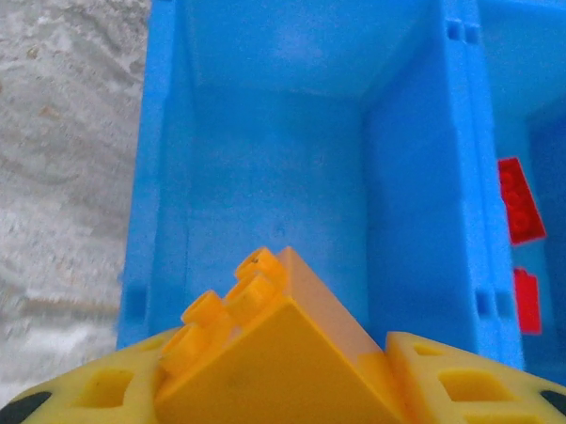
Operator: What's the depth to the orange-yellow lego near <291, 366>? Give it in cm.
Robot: About 6 centimetres.
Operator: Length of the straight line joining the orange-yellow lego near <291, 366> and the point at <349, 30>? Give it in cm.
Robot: About 21 centimetres.
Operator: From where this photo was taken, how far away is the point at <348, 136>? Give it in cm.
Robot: About 28 centimetres.
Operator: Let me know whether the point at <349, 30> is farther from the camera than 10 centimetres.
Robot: Yes.
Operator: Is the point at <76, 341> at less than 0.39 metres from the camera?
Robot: Yes.
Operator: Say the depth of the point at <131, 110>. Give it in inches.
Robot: About 10 inches.
